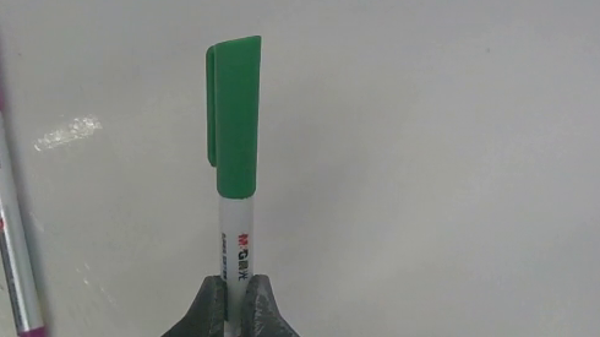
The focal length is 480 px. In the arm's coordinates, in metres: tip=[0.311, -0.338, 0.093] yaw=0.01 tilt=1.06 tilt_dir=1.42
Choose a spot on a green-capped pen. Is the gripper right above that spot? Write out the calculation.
Green-capped pen: pixel (236, 229)
Where the gripper would land: (200, 293)
Gap right in the picture ≈ -0.006 m (measured in the arm's xy plane; from this camera angle, the point appears right of the landing spot)
Gap up in the picture ≈ 0.015 m
Picture right, in the arm's axes = (cos(yaw), sin(yaw)) = (cos(0.01), sin(0.01)) = (1.000, 0.010)
Picture up, in the arm's axes = (-sin(yaw), cos(yaw)) = (-0.010, 1.000)
Move = gap right * picture right + gap up * picture up = -0.006 * (1.000, 0.010) + 0.015 * (-0.010, 1.000) = (-0.006, 0.015) m
Goal = tip + move = (0.311, -0.338) + (-0.006, 0.015) = (0.305, -0.323) m
Distance to move = sqrt((-0.006)^2 + 0.015^2) = 0.016 m
Lined up (within 0.02 m)? 0.016 < 0.02, so yes
